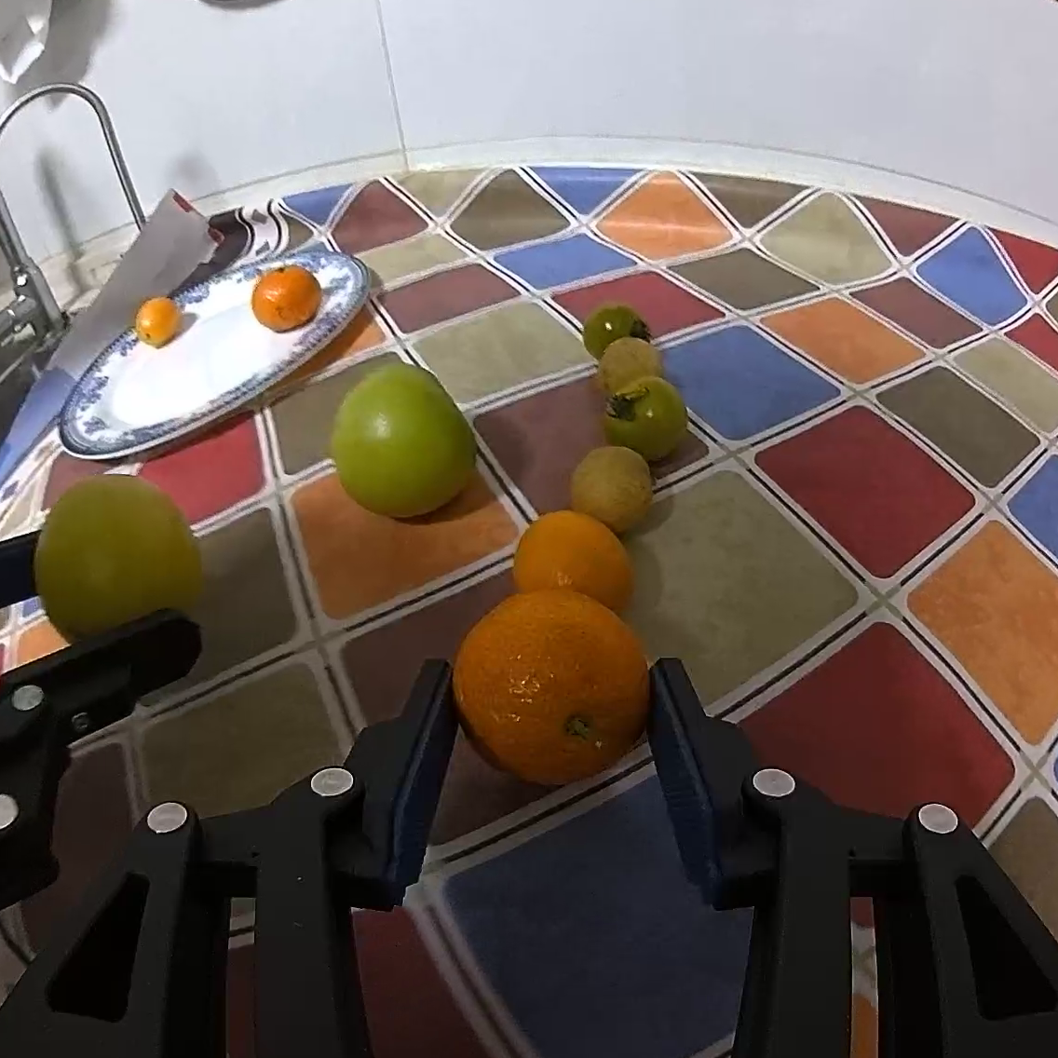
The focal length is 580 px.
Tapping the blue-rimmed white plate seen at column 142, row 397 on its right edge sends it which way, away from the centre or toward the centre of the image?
Away from the centre
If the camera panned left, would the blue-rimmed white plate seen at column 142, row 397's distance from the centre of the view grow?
No
